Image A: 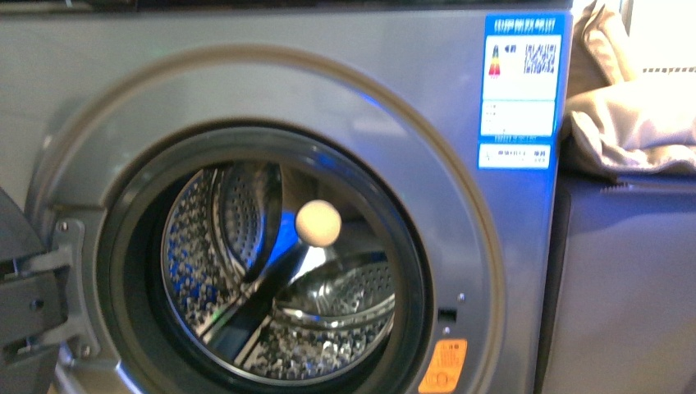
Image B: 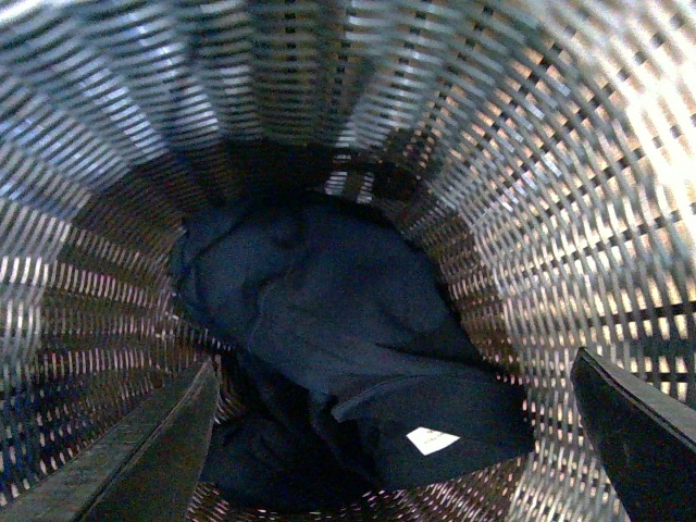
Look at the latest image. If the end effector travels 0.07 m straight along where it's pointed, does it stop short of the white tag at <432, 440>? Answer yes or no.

Yes

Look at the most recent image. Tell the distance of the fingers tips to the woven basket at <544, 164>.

Approximately 0.182 m

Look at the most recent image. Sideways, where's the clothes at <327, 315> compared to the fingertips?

Left 0.024 m

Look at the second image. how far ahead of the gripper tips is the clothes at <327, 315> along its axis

Approximately 0.187 m

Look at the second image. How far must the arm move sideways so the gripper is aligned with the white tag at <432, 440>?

Right 0.059 m

